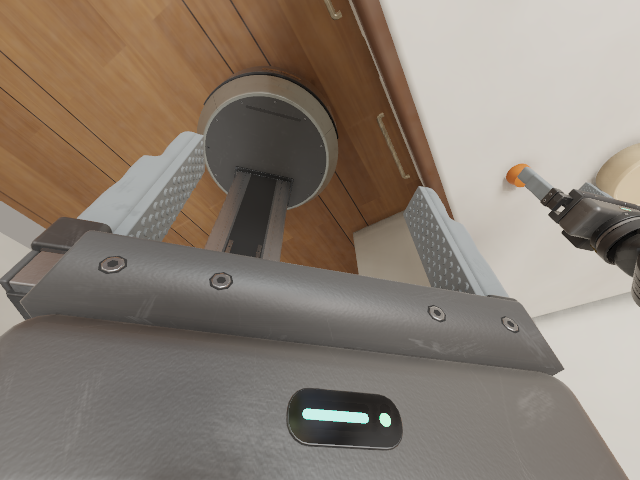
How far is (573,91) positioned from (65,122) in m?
1.725

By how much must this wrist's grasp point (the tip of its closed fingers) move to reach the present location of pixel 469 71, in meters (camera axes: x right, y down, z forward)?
(0.233, -0.227, 0.284)

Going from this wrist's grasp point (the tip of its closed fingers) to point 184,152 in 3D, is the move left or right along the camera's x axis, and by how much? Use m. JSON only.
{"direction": "left", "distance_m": 0.053}

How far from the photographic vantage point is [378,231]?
1.550 meters

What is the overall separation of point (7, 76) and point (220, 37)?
875mm

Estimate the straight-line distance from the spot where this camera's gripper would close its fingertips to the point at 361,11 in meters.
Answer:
0.381

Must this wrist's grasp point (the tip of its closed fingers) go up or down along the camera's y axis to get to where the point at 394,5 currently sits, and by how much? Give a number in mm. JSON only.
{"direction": "up", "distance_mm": 285}

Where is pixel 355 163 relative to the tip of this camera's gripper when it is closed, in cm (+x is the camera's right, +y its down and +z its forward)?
(17.5, -33.9, 121.9)

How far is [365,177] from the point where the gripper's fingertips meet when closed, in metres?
1.321

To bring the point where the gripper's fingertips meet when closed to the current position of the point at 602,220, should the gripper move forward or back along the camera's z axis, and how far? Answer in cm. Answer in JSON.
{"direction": "forward", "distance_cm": 21.1}

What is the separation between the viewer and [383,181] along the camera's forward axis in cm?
143.5

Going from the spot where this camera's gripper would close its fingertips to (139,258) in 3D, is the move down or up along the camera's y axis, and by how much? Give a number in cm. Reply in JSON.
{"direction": "down", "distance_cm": 3.6}

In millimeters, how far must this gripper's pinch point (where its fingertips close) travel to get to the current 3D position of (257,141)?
969

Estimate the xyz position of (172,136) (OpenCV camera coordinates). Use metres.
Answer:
(-0.666, -0.467, 1.273)

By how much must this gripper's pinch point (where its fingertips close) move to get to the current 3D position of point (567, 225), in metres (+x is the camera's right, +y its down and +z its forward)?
(0.338, 0.013, 0.232)

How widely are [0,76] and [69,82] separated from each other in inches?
10.17

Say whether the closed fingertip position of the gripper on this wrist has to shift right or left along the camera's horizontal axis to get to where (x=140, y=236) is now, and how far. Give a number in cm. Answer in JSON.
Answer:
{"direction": "left", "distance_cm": 5.1}

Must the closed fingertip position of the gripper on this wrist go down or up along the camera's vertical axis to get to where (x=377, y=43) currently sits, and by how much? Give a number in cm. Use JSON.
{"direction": "up", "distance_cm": 25.7}

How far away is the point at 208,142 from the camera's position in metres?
1.033

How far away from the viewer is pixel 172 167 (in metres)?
0.107
